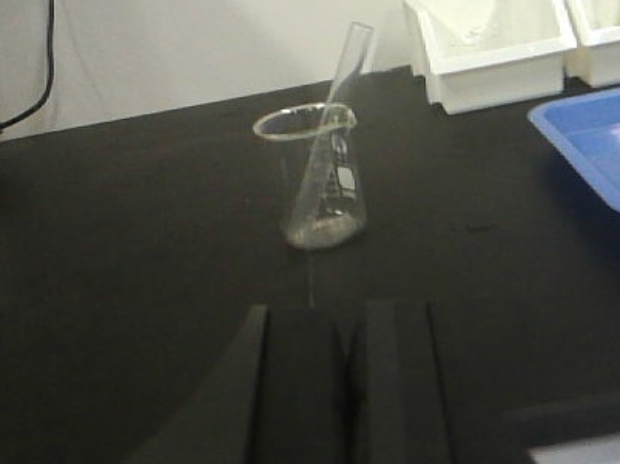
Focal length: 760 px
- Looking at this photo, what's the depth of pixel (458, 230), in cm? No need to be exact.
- About 58 cm
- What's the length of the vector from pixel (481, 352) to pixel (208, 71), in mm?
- About 731 mm
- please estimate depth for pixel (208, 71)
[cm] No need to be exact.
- About 106 cm
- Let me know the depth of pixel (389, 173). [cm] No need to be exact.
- About 71 cm
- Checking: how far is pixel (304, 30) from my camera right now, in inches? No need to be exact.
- About 41 in
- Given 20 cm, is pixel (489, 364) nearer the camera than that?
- No
